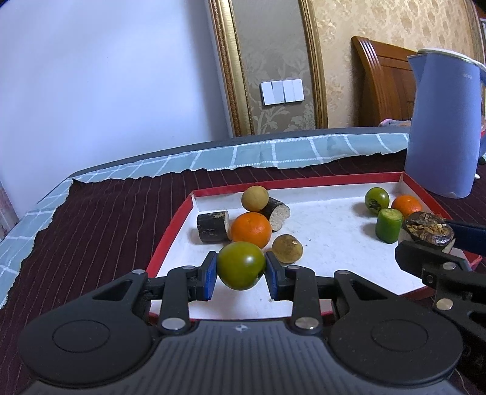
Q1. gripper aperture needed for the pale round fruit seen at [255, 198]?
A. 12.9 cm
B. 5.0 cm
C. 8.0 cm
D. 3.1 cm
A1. D

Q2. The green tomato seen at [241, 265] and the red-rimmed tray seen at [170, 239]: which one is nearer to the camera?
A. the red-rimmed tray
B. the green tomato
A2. B

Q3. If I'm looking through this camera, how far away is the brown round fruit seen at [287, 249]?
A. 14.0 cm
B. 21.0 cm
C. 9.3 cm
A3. B

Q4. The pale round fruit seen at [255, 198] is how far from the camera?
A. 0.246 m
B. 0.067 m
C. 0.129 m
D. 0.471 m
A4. A

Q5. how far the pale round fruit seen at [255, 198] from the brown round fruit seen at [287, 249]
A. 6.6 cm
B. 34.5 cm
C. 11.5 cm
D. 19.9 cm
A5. A

